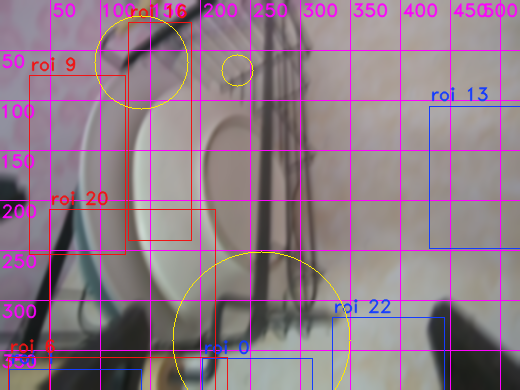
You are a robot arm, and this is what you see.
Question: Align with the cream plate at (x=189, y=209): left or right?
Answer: left

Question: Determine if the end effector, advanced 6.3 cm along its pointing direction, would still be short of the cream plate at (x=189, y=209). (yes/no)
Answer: yes

